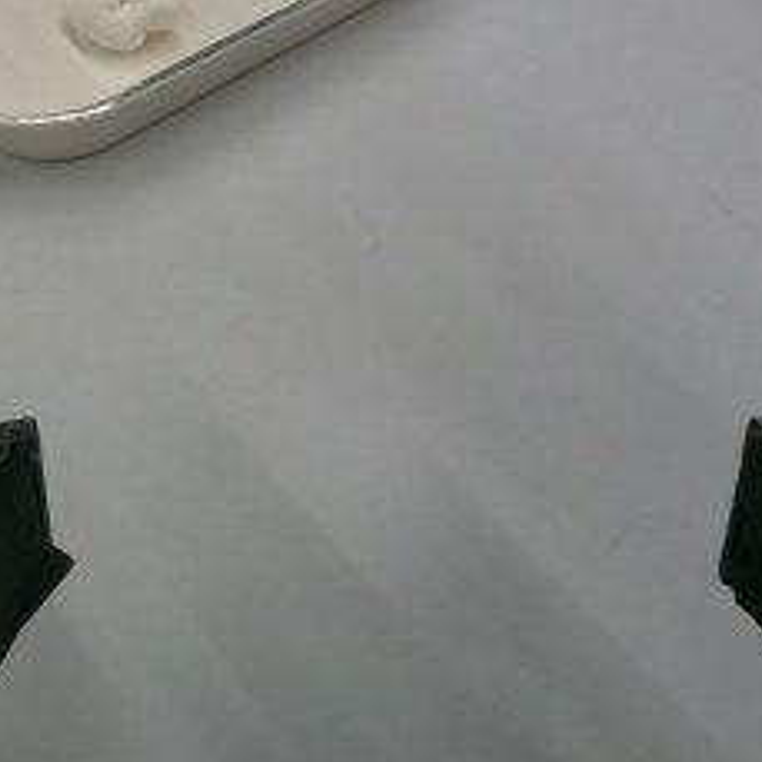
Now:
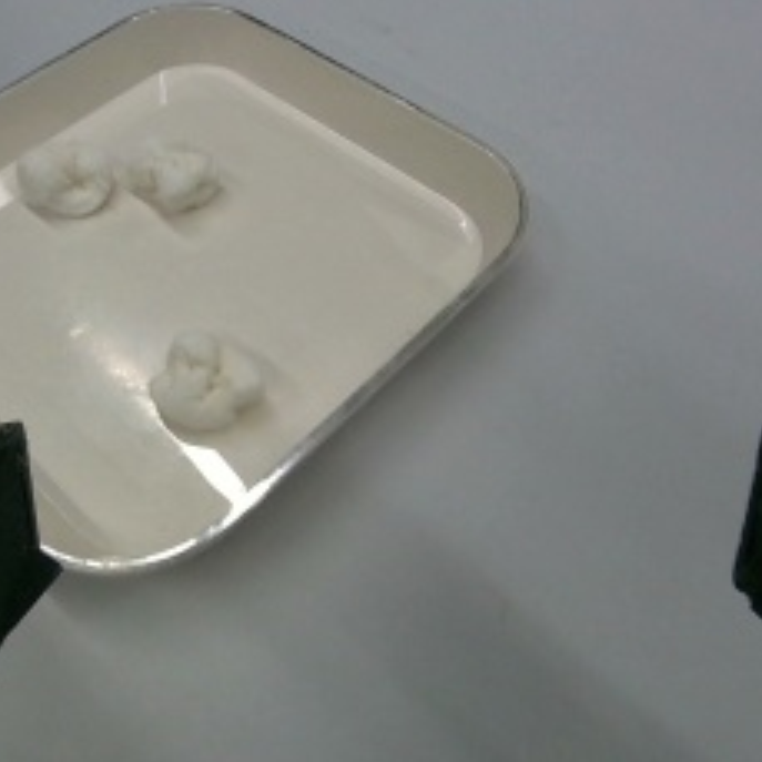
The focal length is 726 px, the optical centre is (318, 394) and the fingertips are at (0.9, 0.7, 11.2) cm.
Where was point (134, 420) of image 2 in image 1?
[41, 32]
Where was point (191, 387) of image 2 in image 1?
out of view
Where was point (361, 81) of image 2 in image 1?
out of view
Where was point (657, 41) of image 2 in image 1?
out of view
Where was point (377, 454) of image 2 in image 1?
[279, 103]
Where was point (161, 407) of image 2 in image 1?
[69, 11]
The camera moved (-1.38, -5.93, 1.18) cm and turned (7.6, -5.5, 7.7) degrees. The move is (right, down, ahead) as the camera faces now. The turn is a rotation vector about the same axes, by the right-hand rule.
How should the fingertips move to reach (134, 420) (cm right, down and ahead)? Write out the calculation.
Same point in image 1: (41, 32)
Lens distortion: small
Without the rotation = (41, 32) rotated by (-7.6, 5.5, -7.7) degrees = (94, 186)
Disparity in y = 186 - 420 = -234 px
Pixels from centre = 186 - 394 = -208 px
Depth = (focal length * move down - pixels from centre * move ahead) / disparity = (726 * (-5.93) - (-208) * 1.18) / (-234) = (-4305.18 - (-245.44)) / (-234) = -4059.74 / (-234) = 17.3 cm
Right of the camera = (x - centre x) * depth / focal length = (134 - 318) * 17.3 / 726 = -4.4 cm
Down from the camera = (y - centre y) * depth / focal length = (420 - 394) * 17.3 / 726 = 0.6 cm
From the fingertips = (right, down, depth) - fingertips = (-4.4, 0.6, 17.3) - (0.9, 0.7, 11.2) = (-5.3, -0.1, 6.1) cm
Between the fingers? no
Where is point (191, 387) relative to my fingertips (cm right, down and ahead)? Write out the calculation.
Same point in image 1: out of view, so can't triangulate
Depth by eye ≈ 16.3 cm
Right of the camera = (x - centre x) * depth / focal length = (191 - 318) * 16.3 / 726 = -2.9 cm
Down from the camera = (y - centre y) * depth / focal length = (387 - 394) * 16.3 / 726 = -0.2 cm
From the fingertips = (right, down, depth) - fingertips = (-2.9, -0.2, 16.3) - (0.9, 0.7, 11.2) = (-3.8, -0.9, 5.1) cm
Between the fingers? no
